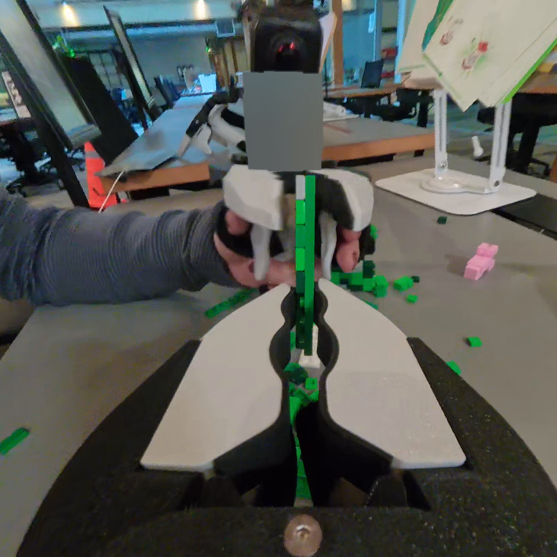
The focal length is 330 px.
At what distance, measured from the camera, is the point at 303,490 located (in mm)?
162

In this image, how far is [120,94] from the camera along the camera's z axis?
5.093m

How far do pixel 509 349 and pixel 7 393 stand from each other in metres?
0.383

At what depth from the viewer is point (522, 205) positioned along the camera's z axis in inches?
18.12

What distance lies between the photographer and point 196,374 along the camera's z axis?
8.4cm

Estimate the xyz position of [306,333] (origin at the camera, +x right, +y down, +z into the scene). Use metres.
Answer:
(0.011, 0.022, 0.125)

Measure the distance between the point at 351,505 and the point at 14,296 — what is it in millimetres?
352

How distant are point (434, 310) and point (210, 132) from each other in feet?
2.164

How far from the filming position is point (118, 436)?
0.069 m

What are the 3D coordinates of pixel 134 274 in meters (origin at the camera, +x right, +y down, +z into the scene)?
(-0.132, -0.001, 0.324)

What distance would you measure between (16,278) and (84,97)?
936mm

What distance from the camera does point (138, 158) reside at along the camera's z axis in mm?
752

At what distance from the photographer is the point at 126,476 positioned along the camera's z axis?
6.1cm

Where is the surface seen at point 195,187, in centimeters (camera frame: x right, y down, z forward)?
(-17.8, -19.5, 77.0)

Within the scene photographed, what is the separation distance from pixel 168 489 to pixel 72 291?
326 millimetres

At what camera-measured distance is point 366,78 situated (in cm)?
504.5

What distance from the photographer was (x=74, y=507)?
57 millimetres

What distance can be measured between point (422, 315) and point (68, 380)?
296mm
